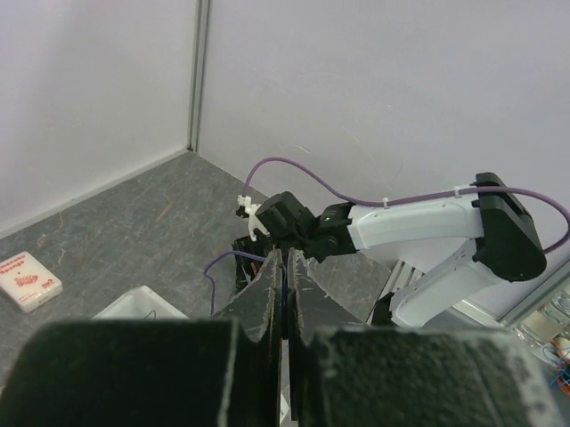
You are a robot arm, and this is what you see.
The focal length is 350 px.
The depth of point x=385, y=56 is 72.2 centimetres.
The estimated depth of point x=166, y=197 from the camera is 90.7 centimetres.
The camera is separated from point x=467, y=120 by 70.1 centimetres.
Looking through the camera, point x=494, y=367 is about 3.1 centimetres away.
The 3D distance between point x=261, y=310 and point x=385, y=56 comes to 75.6 centimetres.
